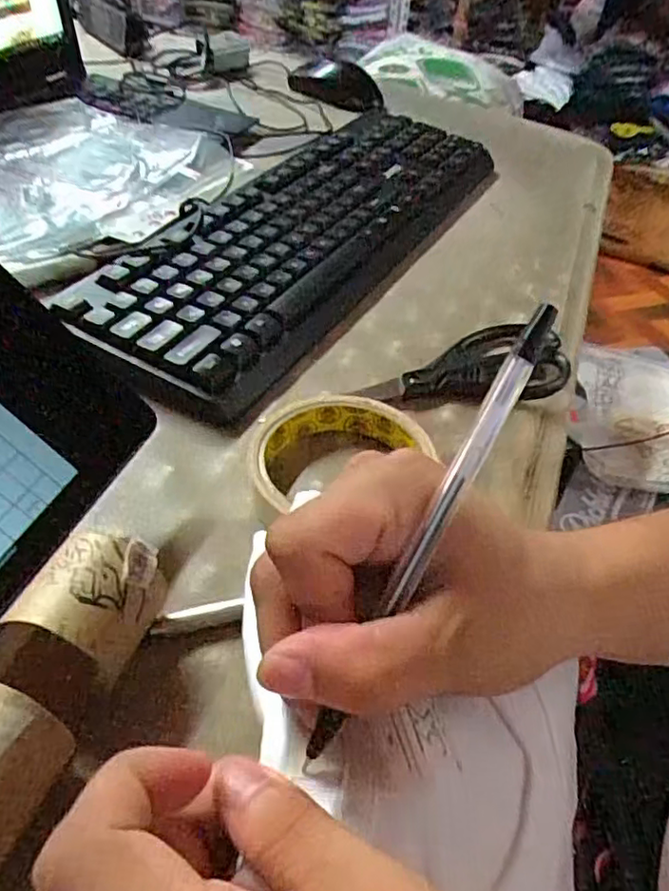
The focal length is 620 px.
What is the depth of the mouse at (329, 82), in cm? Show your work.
Endpoints: (290, 71), (384, 105)
True size ≈ 10.8 cm
Size in pixels = √((384 − 290)² + (105 − 71)²) = 100 px
Distance = focal length × true size ÷ size in pixels = 620 × 10.8 ÷ 100 = 67.0 cm
